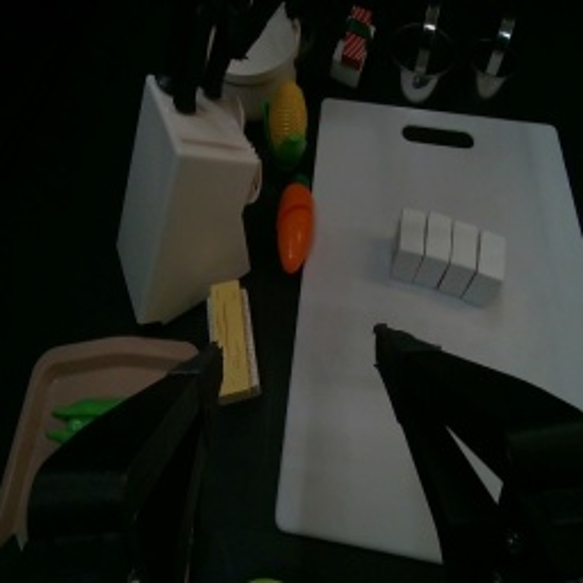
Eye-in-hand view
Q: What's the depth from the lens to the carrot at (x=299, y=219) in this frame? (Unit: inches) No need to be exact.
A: Approximately 13 in.
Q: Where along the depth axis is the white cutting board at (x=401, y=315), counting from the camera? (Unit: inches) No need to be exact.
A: Maybe 13 in.
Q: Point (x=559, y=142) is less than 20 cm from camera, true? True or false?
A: false
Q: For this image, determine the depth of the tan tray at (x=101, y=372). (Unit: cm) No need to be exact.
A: 30 cm from the camera.
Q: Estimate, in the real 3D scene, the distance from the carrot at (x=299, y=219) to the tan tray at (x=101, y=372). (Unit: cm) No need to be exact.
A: Roughly 20 cm.
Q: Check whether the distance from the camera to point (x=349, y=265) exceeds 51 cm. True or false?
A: false
